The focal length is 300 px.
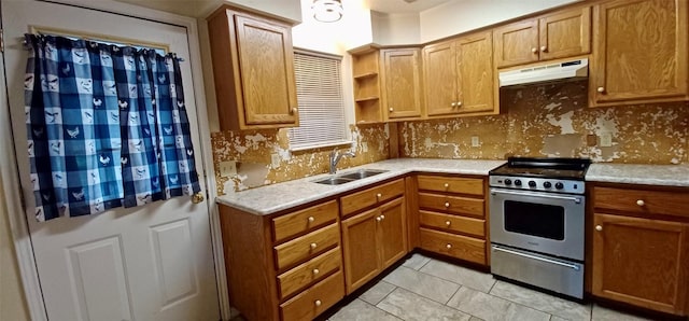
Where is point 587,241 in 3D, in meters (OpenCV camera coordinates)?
(1.65, 0.55, 2.02)

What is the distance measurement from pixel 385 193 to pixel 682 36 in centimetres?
217

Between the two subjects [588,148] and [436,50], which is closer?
[588,148]

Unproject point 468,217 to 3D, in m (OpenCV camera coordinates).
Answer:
(1.07, 0.49, 2.55)

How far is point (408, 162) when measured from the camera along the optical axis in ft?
10.6

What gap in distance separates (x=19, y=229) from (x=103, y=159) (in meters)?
0.46

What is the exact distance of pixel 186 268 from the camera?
1.98m

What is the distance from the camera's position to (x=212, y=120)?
2.05 meters

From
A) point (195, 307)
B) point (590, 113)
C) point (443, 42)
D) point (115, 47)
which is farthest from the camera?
point (443, 42)

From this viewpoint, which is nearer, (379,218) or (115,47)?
(115,47)

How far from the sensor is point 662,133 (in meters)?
2.19

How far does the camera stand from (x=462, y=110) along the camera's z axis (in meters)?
2.80

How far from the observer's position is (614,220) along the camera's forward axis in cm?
189

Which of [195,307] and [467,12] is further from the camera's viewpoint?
[467,12]

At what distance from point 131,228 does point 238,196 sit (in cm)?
62

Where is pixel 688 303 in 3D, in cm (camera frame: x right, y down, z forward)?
(202, 84, 174)

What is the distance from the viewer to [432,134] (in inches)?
133

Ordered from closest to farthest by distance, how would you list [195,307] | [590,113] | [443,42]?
[195,307] → [590,113] → [443,42]

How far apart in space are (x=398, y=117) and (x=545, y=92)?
130 cm

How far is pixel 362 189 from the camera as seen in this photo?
2295 mm

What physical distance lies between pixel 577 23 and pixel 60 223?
3.50m

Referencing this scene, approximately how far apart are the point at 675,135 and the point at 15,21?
404cm

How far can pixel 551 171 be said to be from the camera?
2242mm
